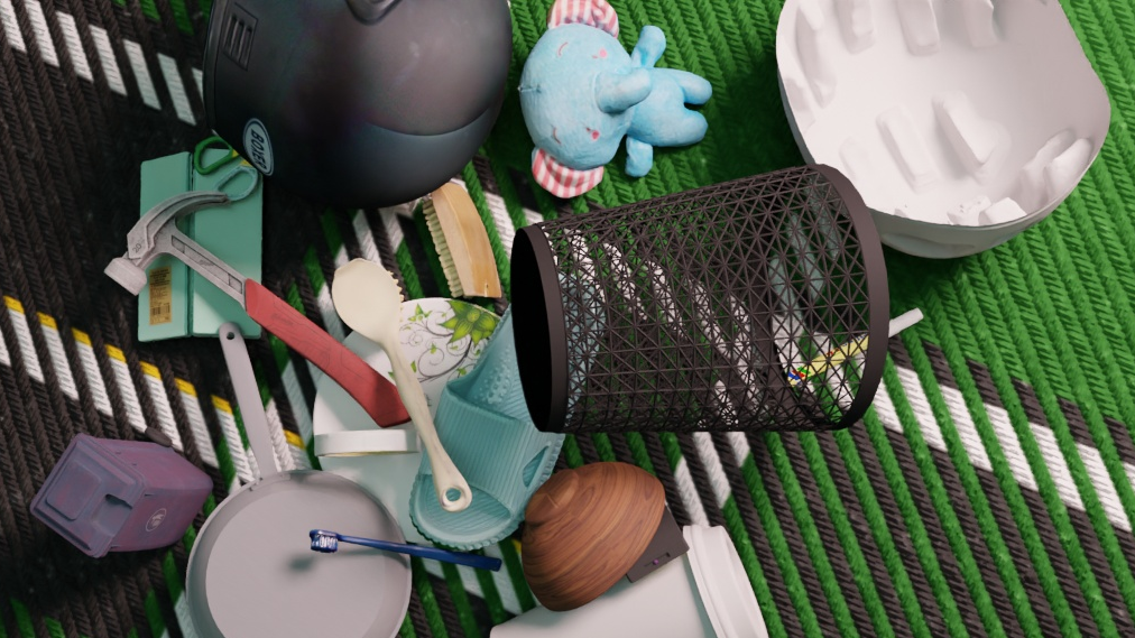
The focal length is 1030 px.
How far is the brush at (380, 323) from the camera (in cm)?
89.4
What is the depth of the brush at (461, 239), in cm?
97.3
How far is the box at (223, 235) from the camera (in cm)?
101.3
